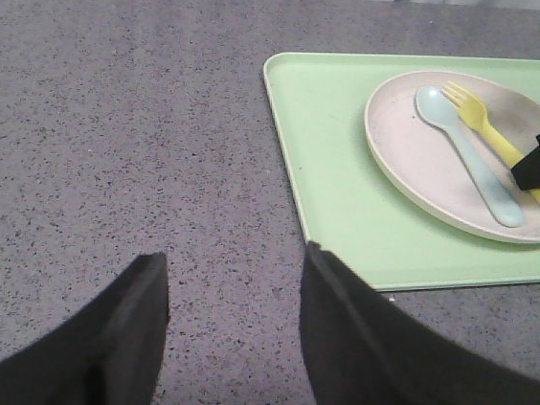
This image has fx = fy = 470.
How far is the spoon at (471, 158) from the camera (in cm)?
44.0
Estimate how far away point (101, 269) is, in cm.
31.3
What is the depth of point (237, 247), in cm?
33.7
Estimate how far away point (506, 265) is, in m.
0.353
